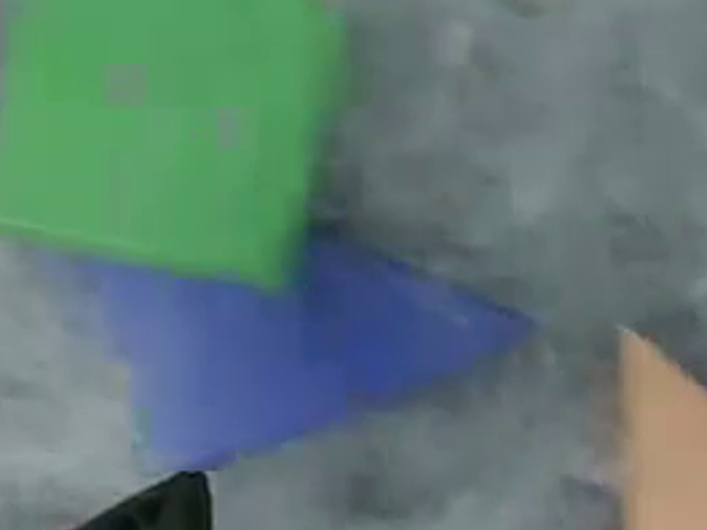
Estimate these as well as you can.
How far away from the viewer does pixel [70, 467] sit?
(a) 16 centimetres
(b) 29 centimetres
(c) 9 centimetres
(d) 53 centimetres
a
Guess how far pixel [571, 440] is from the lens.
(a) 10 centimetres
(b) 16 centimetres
b
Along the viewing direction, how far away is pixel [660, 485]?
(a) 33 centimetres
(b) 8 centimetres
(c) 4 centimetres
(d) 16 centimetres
d
